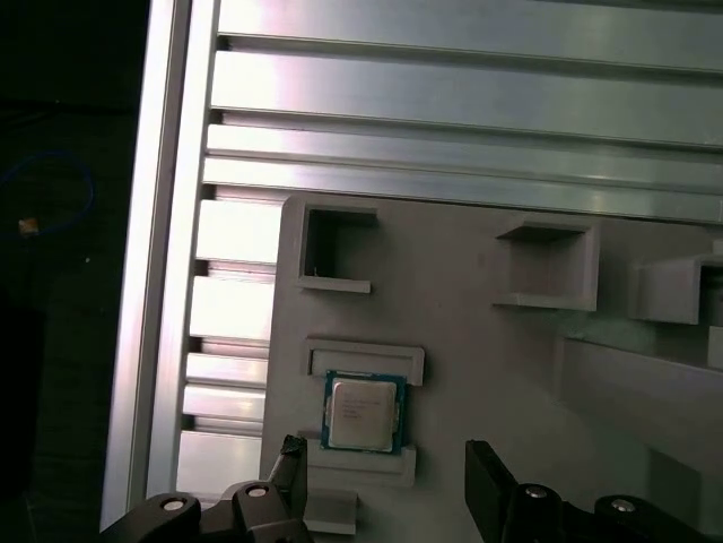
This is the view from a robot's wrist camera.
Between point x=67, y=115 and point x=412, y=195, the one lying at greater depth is point x=67, y=115.
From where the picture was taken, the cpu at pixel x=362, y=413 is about 20.7cm away.
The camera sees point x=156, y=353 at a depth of 23.3cm.
